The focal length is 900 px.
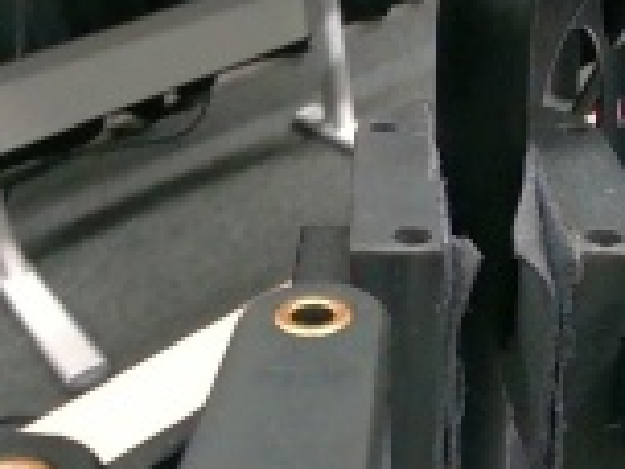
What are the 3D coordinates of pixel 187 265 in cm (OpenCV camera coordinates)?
(-22.7, 5.7, 169.5)

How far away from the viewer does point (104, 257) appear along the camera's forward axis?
5.748ft

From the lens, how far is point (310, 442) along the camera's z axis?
62 mm

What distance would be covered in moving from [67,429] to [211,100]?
1949 mm

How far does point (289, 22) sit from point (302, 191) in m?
0.355

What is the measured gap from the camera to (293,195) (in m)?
1.852

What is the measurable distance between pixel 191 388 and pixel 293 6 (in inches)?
61.11

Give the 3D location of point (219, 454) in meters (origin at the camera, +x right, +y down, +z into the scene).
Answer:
(-0.006, 0.015, 0.062)

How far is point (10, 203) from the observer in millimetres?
1997

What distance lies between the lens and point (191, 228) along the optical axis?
1806 millimetres

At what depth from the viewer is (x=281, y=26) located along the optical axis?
1871 mm

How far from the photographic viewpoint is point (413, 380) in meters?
0.085

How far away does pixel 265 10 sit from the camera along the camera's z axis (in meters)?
1.837

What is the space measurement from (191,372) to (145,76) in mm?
1435

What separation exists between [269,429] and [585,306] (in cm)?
3.3

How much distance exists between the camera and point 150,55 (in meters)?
1.760

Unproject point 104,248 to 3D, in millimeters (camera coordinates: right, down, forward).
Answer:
(-395, 27, 1780)

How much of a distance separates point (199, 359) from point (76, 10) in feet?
5.487
